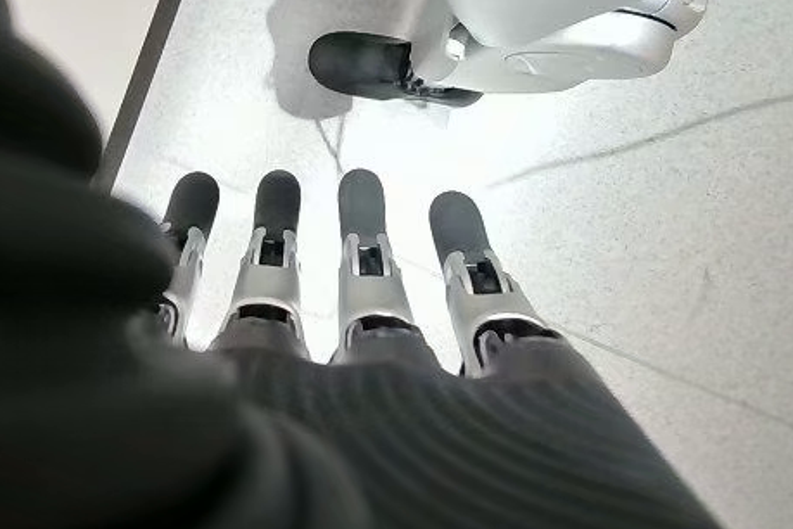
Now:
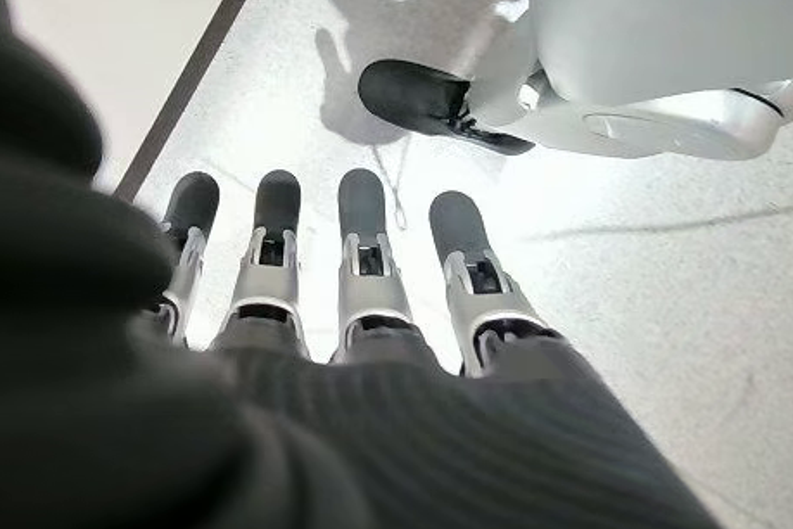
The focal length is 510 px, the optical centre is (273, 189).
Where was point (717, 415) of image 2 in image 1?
[682, 313]
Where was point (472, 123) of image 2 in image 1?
[420, 82]
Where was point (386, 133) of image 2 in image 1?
[341, 105]
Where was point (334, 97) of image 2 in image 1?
[287, 78]
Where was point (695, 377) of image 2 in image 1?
[657, 282]
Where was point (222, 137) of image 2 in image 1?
[182, 134]
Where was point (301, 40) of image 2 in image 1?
[245, 27]
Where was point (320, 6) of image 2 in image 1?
out of view
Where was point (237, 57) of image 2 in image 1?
[186, 52]
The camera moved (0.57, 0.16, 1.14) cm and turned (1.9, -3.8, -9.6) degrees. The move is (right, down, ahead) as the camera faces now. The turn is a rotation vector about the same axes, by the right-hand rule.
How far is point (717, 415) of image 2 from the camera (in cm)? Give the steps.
Match in image 1: (682, 313)
Lens distortion: small
With the camera's turn undone = (682, 313) rotated by (-1.9, 3.8, 9.6) degrees = (715, 413)
Disparity in x = 715 - 717 = -2 px, too small to triangulate
Estimated depth: about 42.9 cm
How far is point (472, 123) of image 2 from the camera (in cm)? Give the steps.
Match in image 1: (420, 82)
Lens distortion: small
With the camera's turn undone = (420, 82) rotated by (-1.9, 3.8, 9.6) degrees = (471, 126)
Disparity in y = 126 - 123 = 3 px, too small to triangulate
Estimated depth: about 45.0 cm
